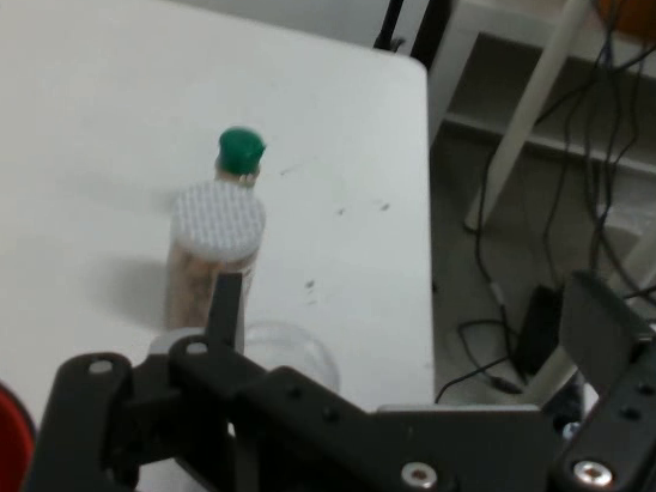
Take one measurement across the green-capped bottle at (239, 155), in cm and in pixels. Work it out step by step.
Physical span ~ 3.2 cm
Edges: (220, 151), (258, 160)
Apparent span = sqrt((258 - 220)**2 + (160 - 151)**2) = 39 px
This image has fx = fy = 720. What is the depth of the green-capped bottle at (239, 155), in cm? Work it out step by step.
Depth = focal length * physical span / apparent span = 720 * 3.2 / 39 = 59.1 cm
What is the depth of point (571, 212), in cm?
164.2
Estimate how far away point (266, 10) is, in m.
1.325
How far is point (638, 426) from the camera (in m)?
0.105
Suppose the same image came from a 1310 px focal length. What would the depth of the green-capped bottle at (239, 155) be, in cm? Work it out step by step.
Depth = focal length * physical span / apparent span = 1310 * 3.2 / 39 = 107.5 cm
